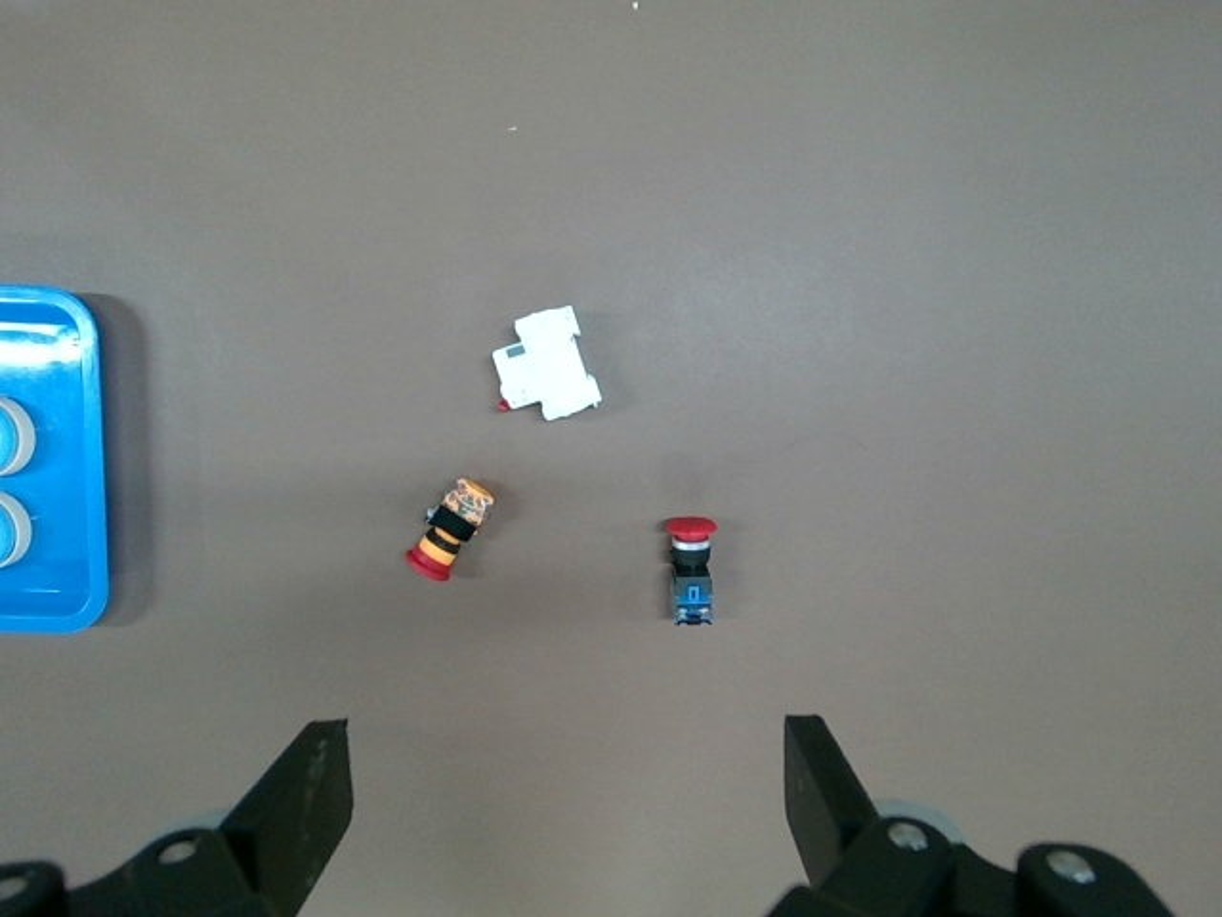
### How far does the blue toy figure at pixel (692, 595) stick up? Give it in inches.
1.4

